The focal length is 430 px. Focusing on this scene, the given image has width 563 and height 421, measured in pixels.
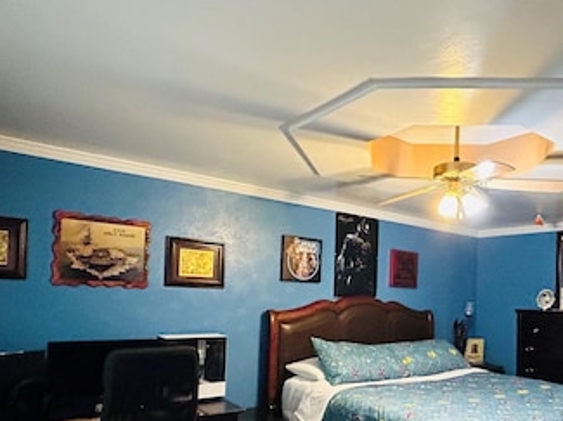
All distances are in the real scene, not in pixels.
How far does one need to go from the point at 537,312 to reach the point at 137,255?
3.79 m

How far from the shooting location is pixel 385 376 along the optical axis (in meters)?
3.39

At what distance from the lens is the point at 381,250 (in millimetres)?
4530

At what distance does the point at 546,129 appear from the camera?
6.80 ft

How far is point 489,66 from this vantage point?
1620 millimetres

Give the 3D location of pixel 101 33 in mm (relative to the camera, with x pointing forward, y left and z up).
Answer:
(1816, 588, 581)

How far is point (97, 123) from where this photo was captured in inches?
108

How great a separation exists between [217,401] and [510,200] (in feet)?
9.76

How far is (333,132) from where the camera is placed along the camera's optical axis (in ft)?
8.06

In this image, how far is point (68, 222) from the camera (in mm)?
3246

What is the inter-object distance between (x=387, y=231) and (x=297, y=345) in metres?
1.66

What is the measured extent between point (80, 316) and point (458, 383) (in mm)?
2858

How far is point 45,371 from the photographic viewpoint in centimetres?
280

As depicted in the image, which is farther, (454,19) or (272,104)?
(272,104)

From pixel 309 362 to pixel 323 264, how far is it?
3.27 ft

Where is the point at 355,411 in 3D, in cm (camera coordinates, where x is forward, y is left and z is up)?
(264, -49, -132)

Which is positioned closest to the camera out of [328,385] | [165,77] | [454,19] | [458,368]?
[454,19]

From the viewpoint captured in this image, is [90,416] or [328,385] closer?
[90,416]

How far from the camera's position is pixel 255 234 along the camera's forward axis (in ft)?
12.8

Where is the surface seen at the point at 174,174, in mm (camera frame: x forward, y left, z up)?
(3605, 754, 228)

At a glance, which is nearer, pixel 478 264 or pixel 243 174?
pixel 243 174

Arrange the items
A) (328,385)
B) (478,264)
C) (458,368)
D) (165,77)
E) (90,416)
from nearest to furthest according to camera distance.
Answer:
(165,77) < (90,416) < (328,385) < (458,368) < (478,264)

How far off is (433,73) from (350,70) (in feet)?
1.06
